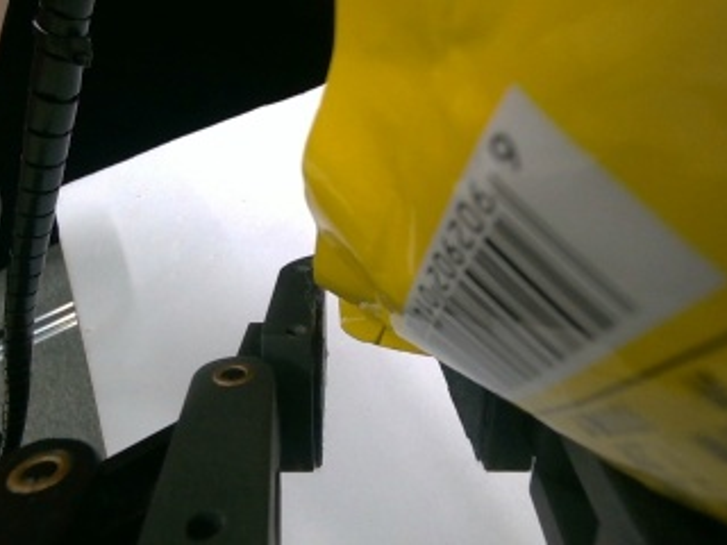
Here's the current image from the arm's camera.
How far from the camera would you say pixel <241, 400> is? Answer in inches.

Estimated at 2.7 in.

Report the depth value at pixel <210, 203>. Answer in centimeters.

34.1 cm or so.

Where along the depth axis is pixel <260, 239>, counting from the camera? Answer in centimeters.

That's 31.1 cm.

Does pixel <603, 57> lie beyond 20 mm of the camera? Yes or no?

yes

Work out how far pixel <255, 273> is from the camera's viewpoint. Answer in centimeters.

29.3 cm, roughly.

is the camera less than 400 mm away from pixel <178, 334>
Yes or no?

yes

